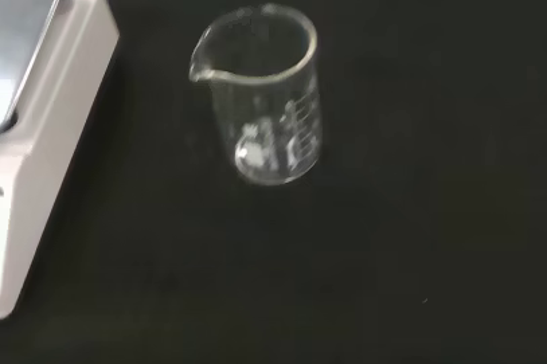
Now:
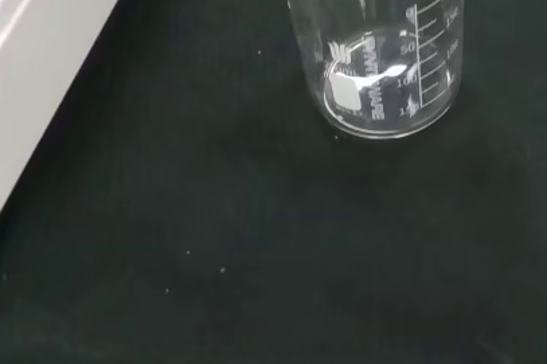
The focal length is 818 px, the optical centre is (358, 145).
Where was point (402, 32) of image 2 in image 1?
[283, 117]
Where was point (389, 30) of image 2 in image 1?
[275, 116]
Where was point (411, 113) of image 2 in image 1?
[294, 165]
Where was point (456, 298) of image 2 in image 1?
[330, 268]
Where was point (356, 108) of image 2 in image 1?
[260, 165]
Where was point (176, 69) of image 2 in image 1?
[137, 153]
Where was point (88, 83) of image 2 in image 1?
[78, 168]
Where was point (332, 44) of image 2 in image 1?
[243, 127]
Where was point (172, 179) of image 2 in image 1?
[146, 220]
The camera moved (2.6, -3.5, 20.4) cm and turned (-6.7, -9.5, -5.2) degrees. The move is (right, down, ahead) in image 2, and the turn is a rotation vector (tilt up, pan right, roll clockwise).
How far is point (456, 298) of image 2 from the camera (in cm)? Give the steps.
In image 1: (330, 268)
Lens distortion: small
With the camera's turn undone = (330, 268) rotated by (6.7, 9.5, 5.2) degrees = (459, 175)
Parallax in y = 175 - 298 = -123 px
Pixels from centre = 175 - 145 = 30 px
Depth = (focal length × move down - pixels from centre × move ahead) / parallax = (818 × (-3.5) - 30 × 20.4) / (-123) = (-2863 - 612) / (-123) = -3475 / (-123) = 28.3 cm
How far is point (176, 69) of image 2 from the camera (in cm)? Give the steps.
In image 1: (137, 153)
Lens distortion: small
With the camera's turn undone = (137, 153) rotated by (6.7, 9.5, 5.2) degrees = (281, 45)
Parallax in x = 281 - 176 = 105 px
Pixels from centre = 281 - 358 = -77 px
Depth = (focal length × move right - pixels from centre × move ahead) / parallax = (818 × 2.6 - (-77) × 20.4) / 105 = (2126.8 - (-1570.8)) / 105 = 3697.6 / 105 = 35.2 cm
